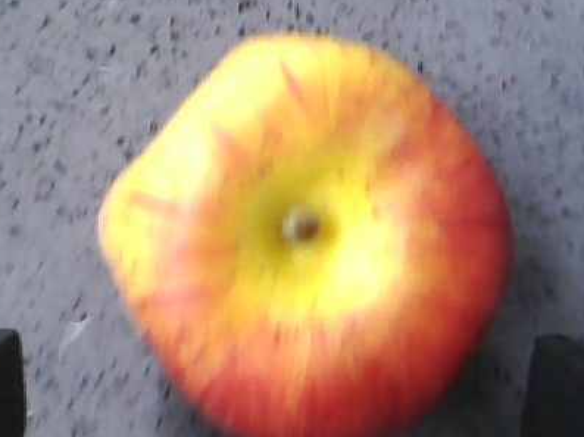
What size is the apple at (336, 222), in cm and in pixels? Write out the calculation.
Actual span ≈ 6.8 cm
Opposite edges: (182, 390), (445, 105)
Apparent span = √((445 − 182)² + (390 − 105)²) = 388 px
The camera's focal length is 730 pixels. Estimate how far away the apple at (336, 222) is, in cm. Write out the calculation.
Depth = focal length × actual span ÷ apparent span = 730 × 6.8 ÷ 388 = 12.8 cm
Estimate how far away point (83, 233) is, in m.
0.177
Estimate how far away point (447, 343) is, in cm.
12.2
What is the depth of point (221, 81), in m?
0.126
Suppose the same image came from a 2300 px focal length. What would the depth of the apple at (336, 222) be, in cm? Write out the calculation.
Depth = focal length × actual span ÷ apparent span = 2300 × 6.8 ÷ 388 = 40.3 cm
